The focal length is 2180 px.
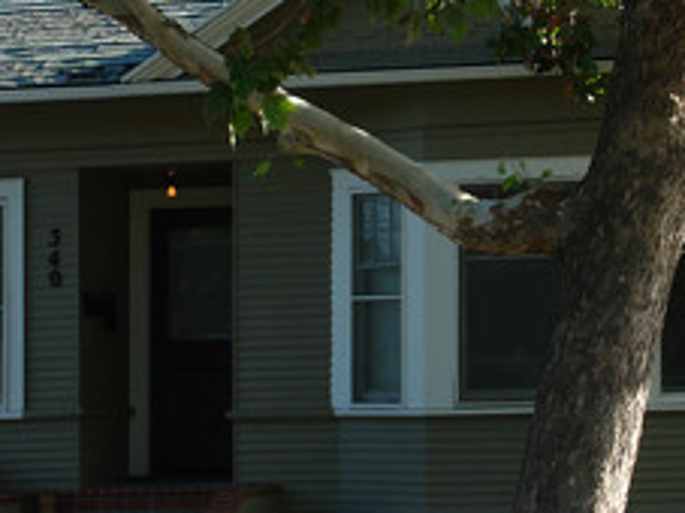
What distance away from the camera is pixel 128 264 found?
1841 centimetres

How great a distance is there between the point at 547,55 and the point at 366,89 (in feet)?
13.9

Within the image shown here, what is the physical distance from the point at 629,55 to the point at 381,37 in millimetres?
6565

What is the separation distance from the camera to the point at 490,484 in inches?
612

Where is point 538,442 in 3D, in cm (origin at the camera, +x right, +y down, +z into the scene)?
(84, 80, 938)

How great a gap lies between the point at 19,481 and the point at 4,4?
14.1ft

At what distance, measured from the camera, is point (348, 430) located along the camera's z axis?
16201 mm

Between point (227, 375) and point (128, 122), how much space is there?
8.47 feet

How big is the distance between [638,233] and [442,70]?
6338 mm

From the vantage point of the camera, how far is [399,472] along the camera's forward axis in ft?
51.8

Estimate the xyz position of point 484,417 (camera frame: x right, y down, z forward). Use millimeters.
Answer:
(1010, 1149, 15567)

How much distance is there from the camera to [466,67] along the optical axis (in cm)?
1543

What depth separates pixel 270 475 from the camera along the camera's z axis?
54.9 feet

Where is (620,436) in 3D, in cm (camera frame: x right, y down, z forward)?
(118, 76, 932)

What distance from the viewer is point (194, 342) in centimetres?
1855

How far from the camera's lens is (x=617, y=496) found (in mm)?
9344

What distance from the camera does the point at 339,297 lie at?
16.2 metres

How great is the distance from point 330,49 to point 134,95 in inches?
61.2
